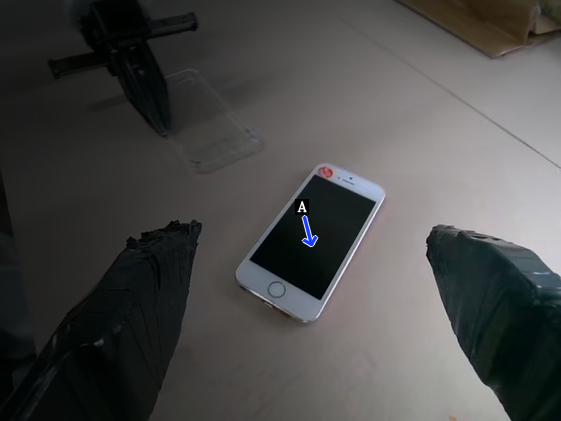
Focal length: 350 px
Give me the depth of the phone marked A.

22.2 cm.

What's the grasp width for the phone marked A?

5.6 cm.

